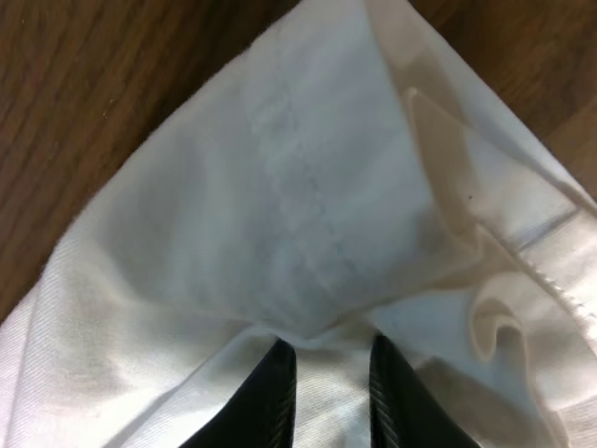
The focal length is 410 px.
### Distance of the white fabric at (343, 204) from the lens in centimetres? Round it. Tell me briefly.
Around 8 cm.

### Is the gripper's aim off the white fabric by no more than 2 cm? Write 1 for yes and 0 for no.
0

